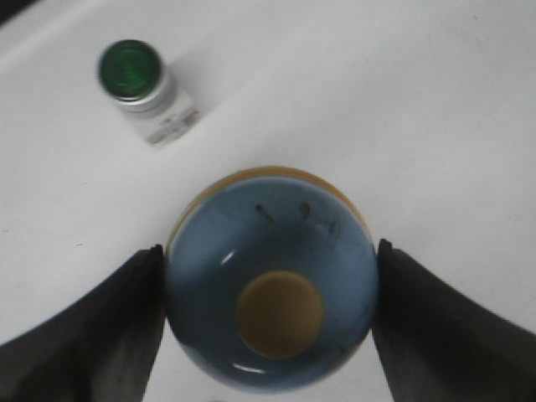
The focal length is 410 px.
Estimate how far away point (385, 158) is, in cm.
25.4
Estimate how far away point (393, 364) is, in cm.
10.2
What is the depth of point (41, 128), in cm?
23.5
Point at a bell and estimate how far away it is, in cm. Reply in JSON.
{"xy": [271, 281], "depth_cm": 9.2}
